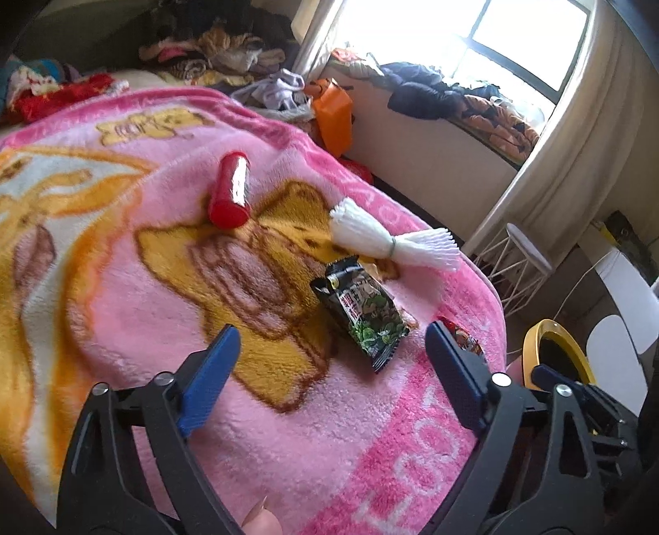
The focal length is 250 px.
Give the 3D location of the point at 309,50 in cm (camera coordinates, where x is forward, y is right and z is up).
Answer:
(121.6, -13.4, 138.0)

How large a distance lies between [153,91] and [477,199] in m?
1.512

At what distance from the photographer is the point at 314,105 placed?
1.167 meters

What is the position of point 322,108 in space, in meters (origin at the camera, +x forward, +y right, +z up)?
(1.169, -0.037, 0.818)

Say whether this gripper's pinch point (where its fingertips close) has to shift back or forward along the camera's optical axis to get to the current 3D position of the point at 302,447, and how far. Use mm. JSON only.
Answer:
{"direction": "back", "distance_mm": 28}

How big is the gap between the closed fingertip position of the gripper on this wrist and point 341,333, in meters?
0.041

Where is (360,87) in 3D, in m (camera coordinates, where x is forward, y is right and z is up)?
(1.332, 0.197, 1.115)

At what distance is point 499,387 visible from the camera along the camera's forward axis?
0.202ft

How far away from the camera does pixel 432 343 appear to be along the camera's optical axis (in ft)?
0.343

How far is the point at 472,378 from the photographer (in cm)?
7.2

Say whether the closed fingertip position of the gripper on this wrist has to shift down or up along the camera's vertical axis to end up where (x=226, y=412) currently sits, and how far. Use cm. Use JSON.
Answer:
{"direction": "down", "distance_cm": 3.8}

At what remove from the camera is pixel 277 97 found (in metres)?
1.087

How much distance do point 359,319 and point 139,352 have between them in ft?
0.451

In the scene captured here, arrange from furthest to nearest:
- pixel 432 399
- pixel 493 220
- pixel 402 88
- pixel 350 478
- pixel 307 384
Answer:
pixel 402 88 → pixel 493 220 → pixel 432 399 → pixel 307 384 → pixel 350 478

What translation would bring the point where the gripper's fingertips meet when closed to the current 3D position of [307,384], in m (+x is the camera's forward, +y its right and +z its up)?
(0.001, -0.012, -0.035)

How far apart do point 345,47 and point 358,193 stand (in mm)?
1899

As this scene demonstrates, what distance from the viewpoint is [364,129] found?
144.6 centimetres

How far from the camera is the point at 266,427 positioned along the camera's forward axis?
104 mm

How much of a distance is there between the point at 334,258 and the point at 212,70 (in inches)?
61.68

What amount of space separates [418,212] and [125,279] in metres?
1.573

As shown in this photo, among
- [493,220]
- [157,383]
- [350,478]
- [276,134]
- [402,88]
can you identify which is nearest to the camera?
[157,383]

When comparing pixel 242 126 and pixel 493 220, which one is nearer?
pixel 242 126

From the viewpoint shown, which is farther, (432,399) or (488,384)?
(432,399)

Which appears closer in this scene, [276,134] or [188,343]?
[188,343]

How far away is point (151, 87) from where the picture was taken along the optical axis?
1.752 ft

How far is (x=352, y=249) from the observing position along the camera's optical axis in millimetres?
234

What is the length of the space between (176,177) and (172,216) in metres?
0.049
